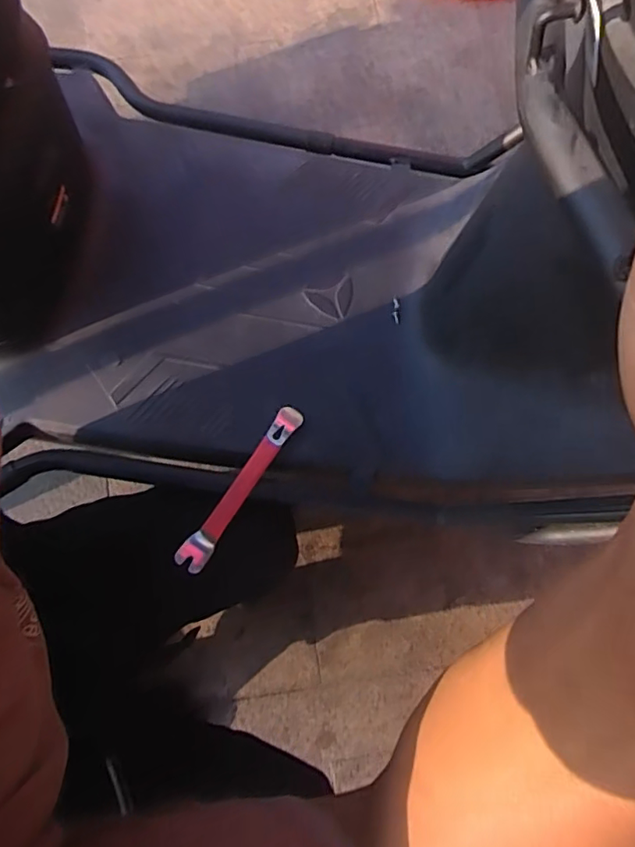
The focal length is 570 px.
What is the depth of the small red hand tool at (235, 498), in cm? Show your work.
Opposite edges: (298, 411), (186, 564)
Physical size parallel to the image plane ≈ 20.5 cm
Size in pixels = √((298 - 186)² + (564 - 411)²) = 190 px
Depth = focal length · physical size / size in pixels = 570 · 20.5 / 190 = 61.5 cm
